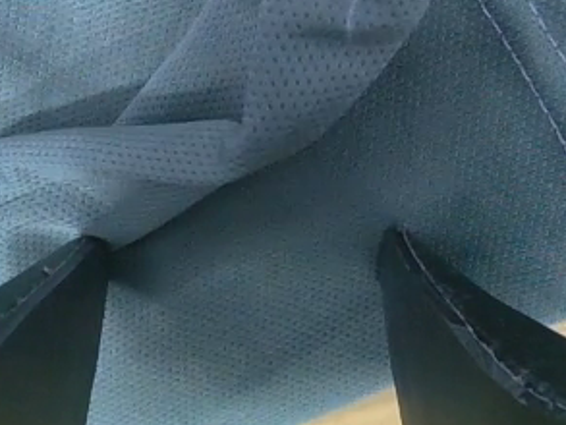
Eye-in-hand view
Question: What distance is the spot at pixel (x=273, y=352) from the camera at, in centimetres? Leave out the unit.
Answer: 15.8

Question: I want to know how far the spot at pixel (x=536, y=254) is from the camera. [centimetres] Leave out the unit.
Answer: 14.7

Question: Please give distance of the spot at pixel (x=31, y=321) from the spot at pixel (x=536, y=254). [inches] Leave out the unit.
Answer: 3.7

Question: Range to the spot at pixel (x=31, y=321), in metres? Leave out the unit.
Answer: 0.104

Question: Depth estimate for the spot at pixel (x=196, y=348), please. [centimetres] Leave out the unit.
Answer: 15.9

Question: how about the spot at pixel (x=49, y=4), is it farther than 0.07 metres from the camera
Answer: yes

